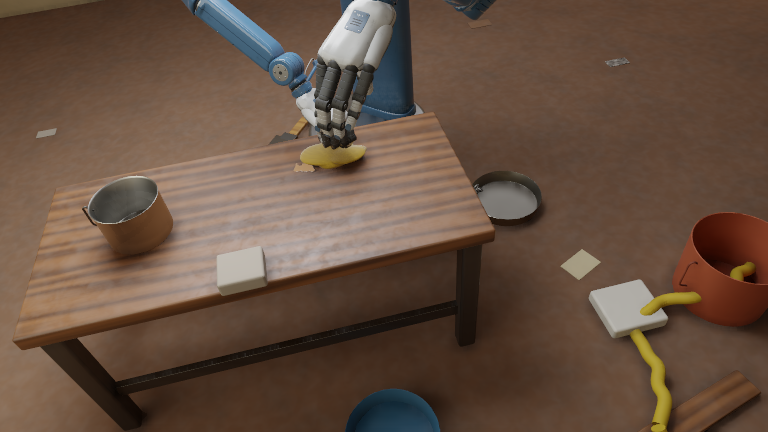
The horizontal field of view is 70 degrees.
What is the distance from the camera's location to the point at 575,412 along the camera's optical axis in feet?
5.643

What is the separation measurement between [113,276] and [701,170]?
235.1 centimetres

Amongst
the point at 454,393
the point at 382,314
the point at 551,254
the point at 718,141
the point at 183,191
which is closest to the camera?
the point at 183,191

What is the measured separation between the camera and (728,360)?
5.905ft

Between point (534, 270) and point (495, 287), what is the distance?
174 mm

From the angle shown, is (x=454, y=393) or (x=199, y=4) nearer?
(x=199, y=4)

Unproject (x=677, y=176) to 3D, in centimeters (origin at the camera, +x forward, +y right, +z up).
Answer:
(240.9, 128.4, 17.3)

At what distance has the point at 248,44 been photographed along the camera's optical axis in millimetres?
1534

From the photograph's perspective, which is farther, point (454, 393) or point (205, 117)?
point (205, 117)

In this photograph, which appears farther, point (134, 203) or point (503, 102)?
point (503, 102)

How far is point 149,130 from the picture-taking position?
116.78 inches

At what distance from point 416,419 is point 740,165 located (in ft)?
6.025

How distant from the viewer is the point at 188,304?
4.588ft

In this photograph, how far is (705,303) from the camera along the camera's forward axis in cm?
185.6

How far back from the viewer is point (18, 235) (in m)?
2.476

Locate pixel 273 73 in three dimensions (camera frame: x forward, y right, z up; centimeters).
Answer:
(155.0, -31.1, 40.1)

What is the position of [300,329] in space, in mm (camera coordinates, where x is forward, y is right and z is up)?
(2012, -305, -415)

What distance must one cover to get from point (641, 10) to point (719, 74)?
783mm

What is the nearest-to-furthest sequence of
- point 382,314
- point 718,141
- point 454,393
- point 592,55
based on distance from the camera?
point 454,393 < point 382,314 < point 718,141 < point 592,55

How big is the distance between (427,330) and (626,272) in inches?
31.12

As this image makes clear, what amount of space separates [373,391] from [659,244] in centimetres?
125.3

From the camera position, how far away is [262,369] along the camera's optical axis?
6.268ft

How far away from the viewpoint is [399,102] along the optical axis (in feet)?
7.486
